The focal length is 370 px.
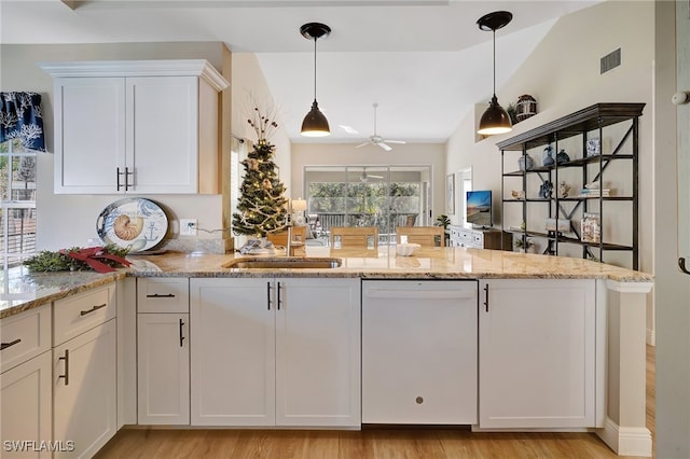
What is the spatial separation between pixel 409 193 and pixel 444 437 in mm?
7673

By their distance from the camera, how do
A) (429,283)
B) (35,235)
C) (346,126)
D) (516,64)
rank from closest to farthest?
(429,283)
(35,235)
(516,64)
(346,126)

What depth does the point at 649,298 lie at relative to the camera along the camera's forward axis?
3.27 m

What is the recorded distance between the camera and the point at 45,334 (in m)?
1.46

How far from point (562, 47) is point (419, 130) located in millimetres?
3881

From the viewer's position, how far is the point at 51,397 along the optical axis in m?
1.50

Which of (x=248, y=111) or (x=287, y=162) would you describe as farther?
(x=287, y=162)

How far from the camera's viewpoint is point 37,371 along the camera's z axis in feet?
4.67

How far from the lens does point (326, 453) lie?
191cm

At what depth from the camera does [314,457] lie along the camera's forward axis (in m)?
1.88

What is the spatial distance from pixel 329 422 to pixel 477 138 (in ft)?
20.4

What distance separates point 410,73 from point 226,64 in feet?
11.2

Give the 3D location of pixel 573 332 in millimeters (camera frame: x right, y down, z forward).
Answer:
(1217, 550, 1958)

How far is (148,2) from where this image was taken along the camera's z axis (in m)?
2.35

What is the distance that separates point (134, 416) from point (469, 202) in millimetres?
6054

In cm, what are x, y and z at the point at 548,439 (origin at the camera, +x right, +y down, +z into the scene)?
(112, 116, 203)

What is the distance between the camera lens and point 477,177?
6980mm

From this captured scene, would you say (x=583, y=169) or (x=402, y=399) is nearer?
(x=402, y=399)

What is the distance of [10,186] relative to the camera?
288 cm

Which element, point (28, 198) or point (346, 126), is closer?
point (28, 198)

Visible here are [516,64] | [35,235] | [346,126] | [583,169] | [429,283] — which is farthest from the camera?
[346,126]

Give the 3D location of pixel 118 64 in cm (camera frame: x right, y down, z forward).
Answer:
(-149, -109, 241)

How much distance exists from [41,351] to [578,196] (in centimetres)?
455
